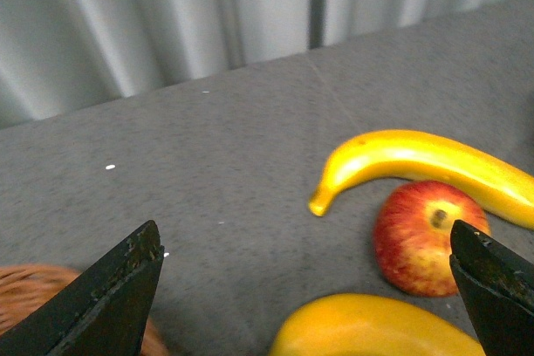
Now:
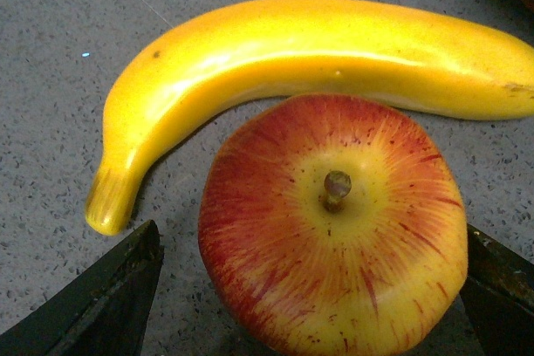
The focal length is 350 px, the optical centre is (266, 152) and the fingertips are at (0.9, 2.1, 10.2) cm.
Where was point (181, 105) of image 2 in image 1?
[368, 168]
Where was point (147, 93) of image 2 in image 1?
[353, 158]
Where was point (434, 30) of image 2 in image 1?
[505, 172]
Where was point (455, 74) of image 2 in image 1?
[510, 196]
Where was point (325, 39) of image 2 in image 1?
[445, 159]
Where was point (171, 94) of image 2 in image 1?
[365, 162]
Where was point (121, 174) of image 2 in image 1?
[329, 190]
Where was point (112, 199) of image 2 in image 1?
[323, 199]
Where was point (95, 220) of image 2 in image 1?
[314, 206]
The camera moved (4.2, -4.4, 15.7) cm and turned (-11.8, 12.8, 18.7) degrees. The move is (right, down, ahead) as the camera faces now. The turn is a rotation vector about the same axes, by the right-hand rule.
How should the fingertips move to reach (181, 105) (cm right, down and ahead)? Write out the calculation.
Match in image 1: (368, 168)
Lens distortion: small
With the camera's turn undone = (368, 168) rotated by (11.8, -12.8, -18.7) degrees = (277, 77)
Disparity in x = 277 - 181 = 96 px
Pixels from centre = 277 - 266 = 11 px
Depth = (focal length · move right - pixels from centre · move ahead) / disparity = (350 · 4.2 - 11 · 15.7) / 96 = (1470 - 172.7) / 96 = 1297.3 / 96 = 13.5 cm
Right of the camera = (x - centre x) · depth / focal length = (181 - 266) · 13.5 / 350 = -3.3 cm
Down from the camera = (y - centre y) · depth / focal length = (105 - 152) · 13.5 / 350 = -1.8 cm
From the fingertips = (right, down, depth) - fingertips = (-3.3, -1.8, 13.5) - (0.9, 2.1, 10.2) = (-4.2, -3.9, 3.3) cm
Between the fingers? no
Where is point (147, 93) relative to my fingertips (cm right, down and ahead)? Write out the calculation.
Match in image 1: (353, 158)
Lens distortion: small
With the camera's turn undone = (353, 158) rotated by (11.8, -12.8, -18.7) degrees = (261, 71)
Disparity in x = 261 - 147 = 114 px
Pixels from centre = 261 - 266 = -5 px
Depth = (focal length · move right - pixels from centre · move ahead) / disparity = (350 · 4.2 - (-5) · 15.7) / 114 = (1470 - (-78.5)) / 114 = 1548.5 / 114 = 13.6 cm
Right of the camera = (x - centre x) · depth / focal length = (147 - 266) · 13.6 / 350 = -4.6 cm
Down from the camera = (y - centre y) · depth / focal length = (93 - 152) · 13.6 / 350 = -2.3 cm
From the fingertips = (right, down, depth) - fingertips = (-4.6, -2.3, 13.6) - (0.9, 2.1, 10.2) = (-5.5, -4.4, 3.4) cm
Between the fingers? no
